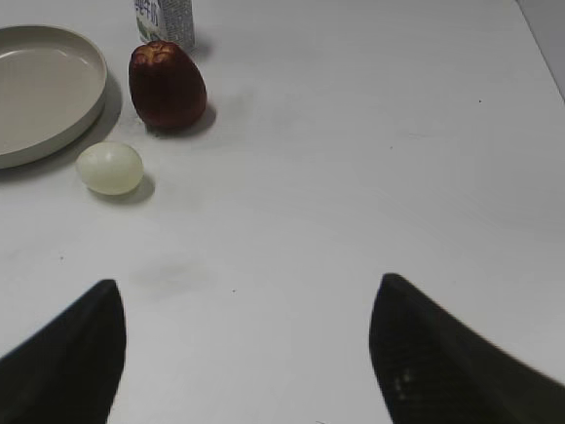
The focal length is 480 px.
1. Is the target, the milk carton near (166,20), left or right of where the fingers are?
Left.
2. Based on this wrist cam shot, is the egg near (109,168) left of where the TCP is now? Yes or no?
Yes.
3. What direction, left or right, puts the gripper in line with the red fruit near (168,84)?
Left.
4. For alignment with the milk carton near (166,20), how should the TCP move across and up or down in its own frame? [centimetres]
Left by 7.7 centimetres, up by 5.2 centimetres.
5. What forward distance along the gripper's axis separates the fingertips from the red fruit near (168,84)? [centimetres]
Approx. 32.0 centimetres.
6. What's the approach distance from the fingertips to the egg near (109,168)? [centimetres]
Approx. 26.1 centimetres.
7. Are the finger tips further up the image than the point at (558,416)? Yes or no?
Yes.
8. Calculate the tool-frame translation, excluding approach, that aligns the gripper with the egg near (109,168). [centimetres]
Left by 10.6 centimetres, down by 4.8 centimetres.
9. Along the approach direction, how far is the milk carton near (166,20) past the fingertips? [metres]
Approx. 0.427 metres.
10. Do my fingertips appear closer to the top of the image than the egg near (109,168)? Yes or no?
No.
